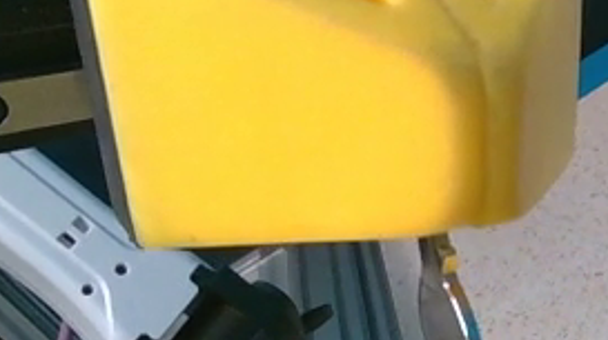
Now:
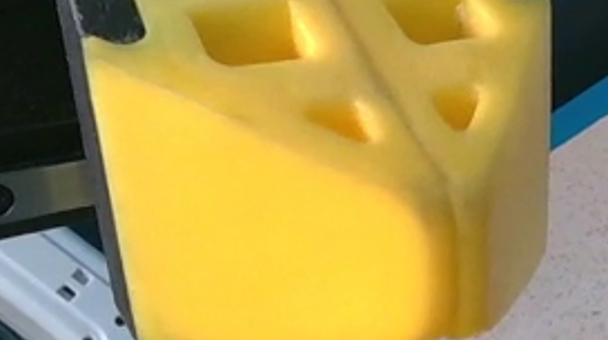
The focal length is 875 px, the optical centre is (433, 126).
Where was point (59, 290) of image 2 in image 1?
[58, 237]
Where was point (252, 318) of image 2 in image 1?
[267, 217]
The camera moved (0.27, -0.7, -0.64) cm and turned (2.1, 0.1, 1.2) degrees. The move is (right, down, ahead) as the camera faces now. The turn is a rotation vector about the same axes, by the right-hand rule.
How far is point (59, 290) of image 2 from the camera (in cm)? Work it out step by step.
Same point in image 1: (58, 237)
Lens distortion: small
With the camera's turn undone = (58, 237) rotated by (-2.1, -0.1, -1.2) degrees = (57, 278)
Disparity in y = 278 − 290 = -12 px
Pixels from centre = 278 − 126 = 152 px
Depth = (focal length × move down − pixels from centre × move ahead) / disparity = (875 × (-0.7) − 152 × (-0.64)) / (-12) = (-612.5 − (-97.28)) / (-12) = -515.22 / (-12) = 42.9 cm
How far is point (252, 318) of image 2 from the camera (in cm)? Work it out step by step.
Same point in image 1: (267, 217)
Lens distortion: small
With the camera's turn undone = (267, 217) rotated by (-2.1, -0.1, -1.2) degrees = (267, 253)
Disparity in y = 253 − 318 = -65 px
Pixels from centre = 253 − 126 = 127 px
Depth = (focal length × move down − pixels from centre × move ahead) / disparity = (875 × (-0.7) − 127 × (-0.64)) / (-65) = (-612.5 − (-81.28)) / (-65) = -531.22 / (-65) = 8.2 cm
